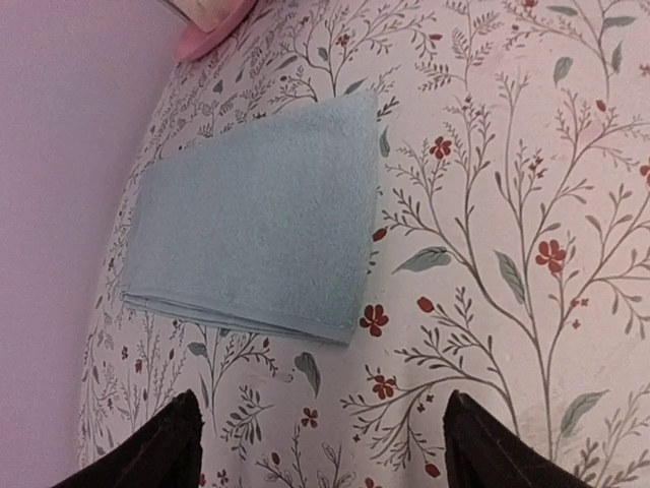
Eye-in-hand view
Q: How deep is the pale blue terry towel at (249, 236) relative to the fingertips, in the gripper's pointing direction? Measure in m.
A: Close to 0.156 m.
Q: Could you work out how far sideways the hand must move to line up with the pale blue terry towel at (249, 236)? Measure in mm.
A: Roughly 52 mm left.
